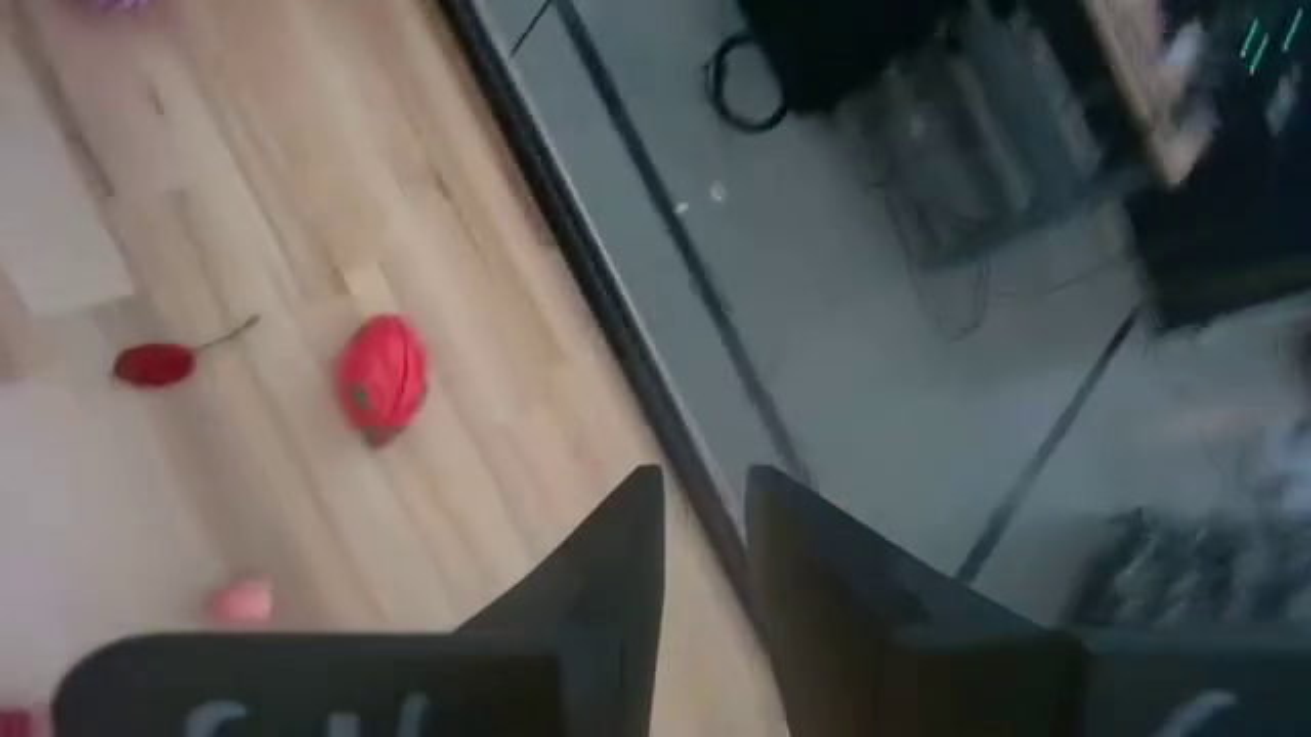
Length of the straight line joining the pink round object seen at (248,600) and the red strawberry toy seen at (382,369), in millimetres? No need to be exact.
Approximately 127 millimeters
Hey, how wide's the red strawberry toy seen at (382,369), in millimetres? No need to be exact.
Approximately 54 millimeters
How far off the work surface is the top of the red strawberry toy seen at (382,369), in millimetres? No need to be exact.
Approximately 45 millimeters
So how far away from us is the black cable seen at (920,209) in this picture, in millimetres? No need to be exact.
Approximately 2725 millimeters
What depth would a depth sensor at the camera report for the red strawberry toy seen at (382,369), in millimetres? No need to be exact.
Approximately 354 millimeters
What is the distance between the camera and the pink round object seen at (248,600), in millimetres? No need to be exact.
Approximately 312 millimeters
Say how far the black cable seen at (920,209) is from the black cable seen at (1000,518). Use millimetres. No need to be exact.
Approximately 1265 millimeters
